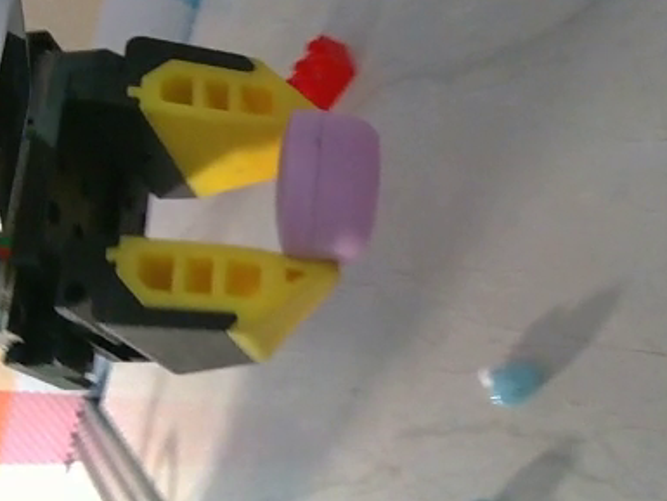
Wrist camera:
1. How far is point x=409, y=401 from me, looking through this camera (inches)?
About 13.5 inches from the camera.
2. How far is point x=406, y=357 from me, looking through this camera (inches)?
About 13.8 inches from the camera.
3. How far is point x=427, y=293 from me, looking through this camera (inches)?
About 13.7 inches from the camera.
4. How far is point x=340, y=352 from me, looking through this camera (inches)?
About 15.5 inches from the camera.
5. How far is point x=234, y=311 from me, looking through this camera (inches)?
About 7.3 inches from the camera.
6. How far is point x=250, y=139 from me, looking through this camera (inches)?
About 8.4 inches from the camera.
